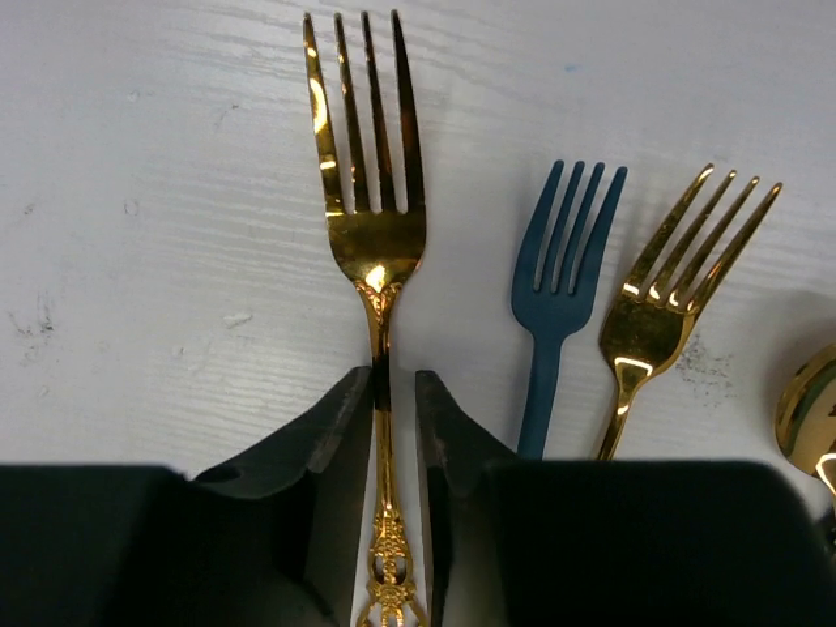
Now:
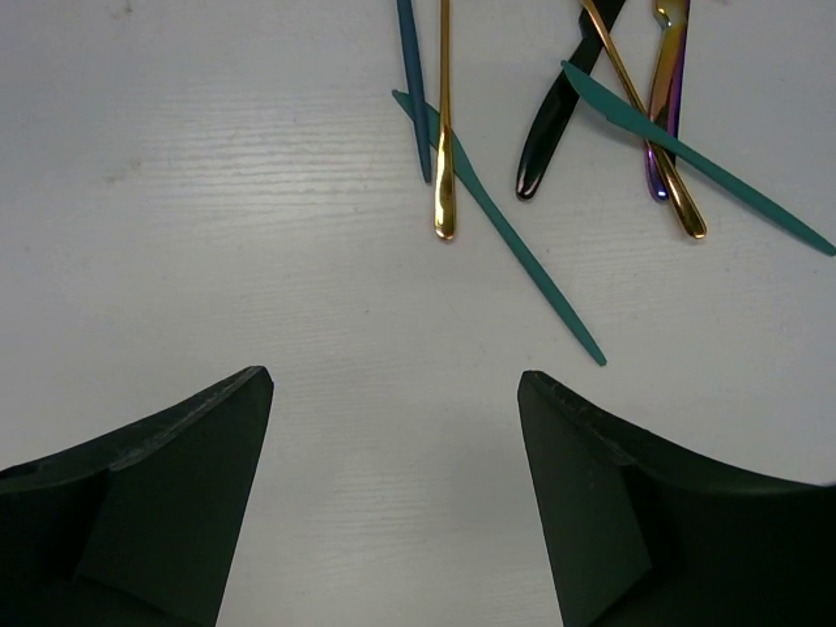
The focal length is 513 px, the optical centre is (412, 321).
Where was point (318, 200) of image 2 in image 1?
out of view
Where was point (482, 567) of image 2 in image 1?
out of view
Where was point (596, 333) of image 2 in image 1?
out of view
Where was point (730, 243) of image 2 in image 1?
out of view
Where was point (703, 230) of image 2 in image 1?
out of view
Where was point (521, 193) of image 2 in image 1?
out of view
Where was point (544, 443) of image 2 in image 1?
on the gripper
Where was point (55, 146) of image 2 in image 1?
out of view
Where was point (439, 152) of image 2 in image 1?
out of view
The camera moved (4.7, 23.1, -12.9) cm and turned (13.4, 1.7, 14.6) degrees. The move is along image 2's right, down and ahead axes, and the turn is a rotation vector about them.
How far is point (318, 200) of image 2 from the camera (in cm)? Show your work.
Same point in image 1: out of view, so can't triangulate
Depth: about 27.8 cm
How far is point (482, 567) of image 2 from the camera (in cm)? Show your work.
Same point in image 1: out of view, so can't triangulate
Depth: about 29.1 cm
